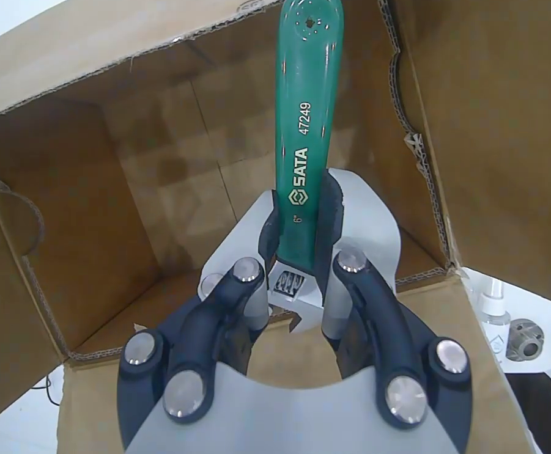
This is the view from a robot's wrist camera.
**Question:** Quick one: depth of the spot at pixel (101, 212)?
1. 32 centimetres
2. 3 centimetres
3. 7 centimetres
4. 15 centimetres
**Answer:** 1.

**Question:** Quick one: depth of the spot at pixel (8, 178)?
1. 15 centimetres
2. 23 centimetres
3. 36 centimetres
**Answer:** 2.

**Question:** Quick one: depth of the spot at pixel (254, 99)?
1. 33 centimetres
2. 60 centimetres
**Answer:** 1.

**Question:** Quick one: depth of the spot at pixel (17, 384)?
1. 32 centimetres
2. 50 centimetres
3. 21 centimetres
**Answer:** 3.

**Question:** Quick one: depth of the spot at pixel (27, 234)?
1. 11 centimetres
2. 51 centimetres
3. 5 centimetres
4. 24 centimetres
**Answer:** 4.

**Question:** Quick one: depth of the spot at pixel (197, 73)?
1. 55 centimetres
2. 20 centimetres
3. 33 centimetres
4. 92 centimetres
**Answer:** 3.

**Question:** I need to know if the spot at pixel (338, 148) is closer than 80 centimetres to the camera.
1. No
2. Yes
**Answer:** 2.

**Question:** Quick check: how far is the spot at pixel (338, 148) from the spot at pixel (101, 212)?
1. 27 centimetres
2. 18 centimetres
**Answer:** 1.

